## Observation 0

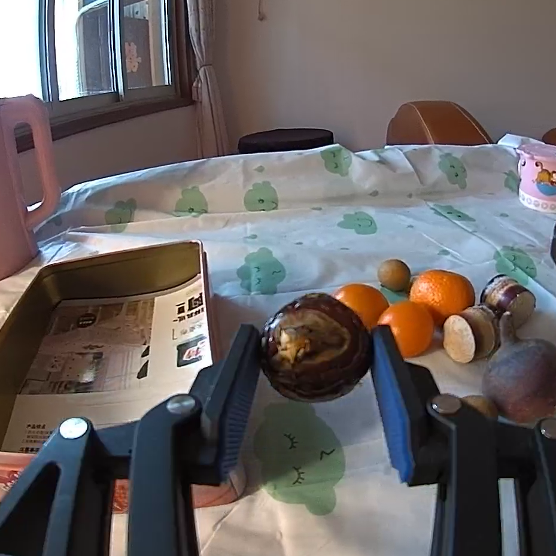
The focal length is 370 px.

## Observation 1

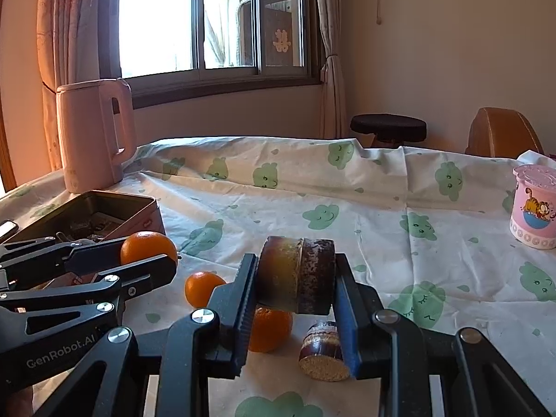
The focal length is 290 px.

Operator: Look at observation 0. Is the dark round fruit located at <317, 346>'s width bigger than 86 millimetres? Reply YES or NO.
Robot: NO.
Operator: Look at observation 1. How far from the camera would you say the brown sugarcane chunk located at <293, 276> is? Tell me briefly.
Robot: Approximately 103 millimetres.
